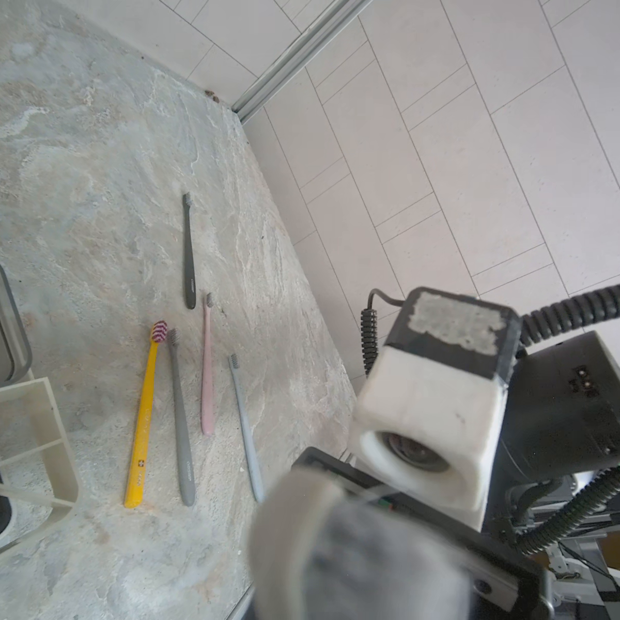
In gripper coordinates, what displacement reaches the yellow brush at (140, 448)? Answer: Left 16.0 centimeters; down 15.7 centimeters; forward 18.1 centimeters
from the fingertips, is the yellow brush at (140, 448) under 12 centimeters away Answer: Nope
